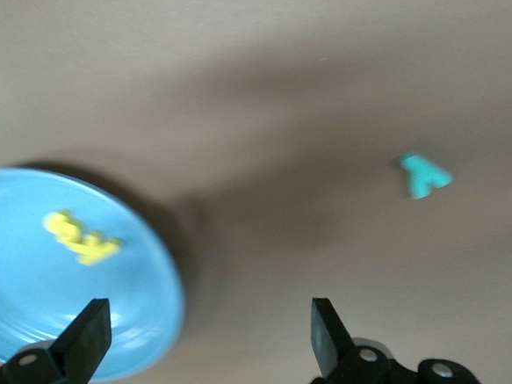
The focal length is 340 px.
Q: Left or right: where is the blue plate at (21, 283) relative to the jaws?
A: Left
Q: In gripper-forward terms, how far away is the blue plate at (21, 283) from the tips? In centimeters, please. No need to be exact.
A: 10 cm
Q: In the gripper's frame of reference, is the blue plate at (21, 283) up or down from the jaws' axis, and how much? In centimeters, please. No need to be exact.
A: Down 3 cm
